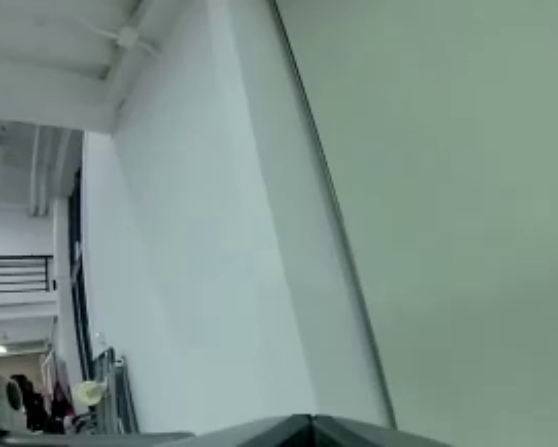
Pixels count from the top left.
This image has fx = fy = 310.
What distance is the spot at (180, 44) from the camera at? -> Around 108.9 centimetres.
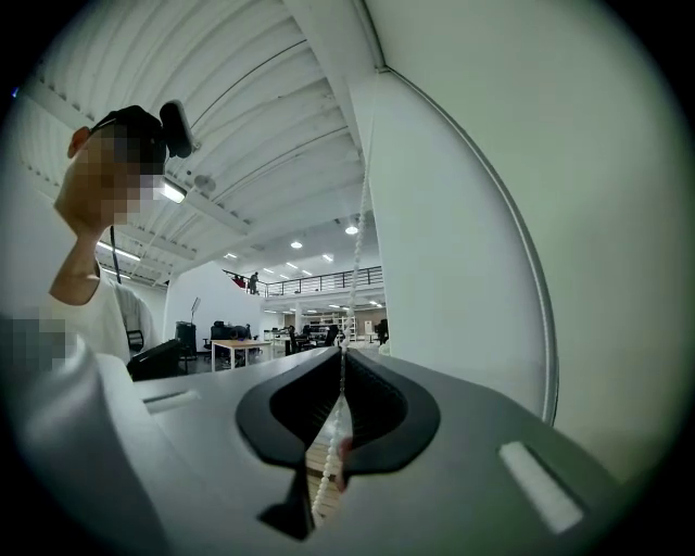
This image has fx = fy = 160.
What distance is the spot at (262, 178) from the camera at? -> Around 137.8 centimetres.
